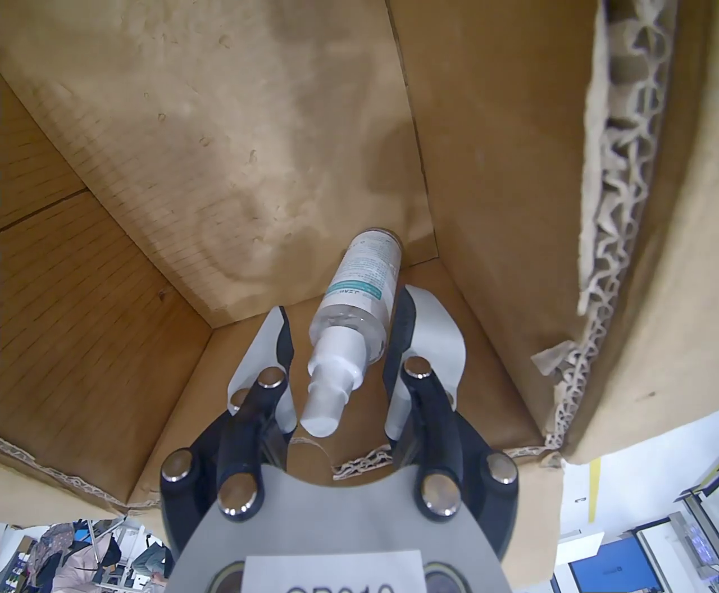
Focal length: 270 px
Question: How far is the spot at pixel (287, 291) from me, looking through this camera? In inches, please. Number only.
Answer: 9.4

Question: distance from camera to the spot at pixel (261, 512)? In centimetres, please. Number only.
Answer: 5.6

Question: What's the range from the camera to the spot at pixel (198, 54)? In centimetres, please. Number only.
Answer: 14.3

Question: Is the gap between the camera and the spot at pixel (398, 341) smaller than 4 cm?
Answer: No

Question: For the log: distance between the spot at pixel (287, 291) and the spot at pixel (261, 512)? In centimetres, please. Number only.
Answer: 19.3

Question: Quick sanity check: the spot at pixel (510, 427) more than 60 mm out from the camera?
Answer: Yes

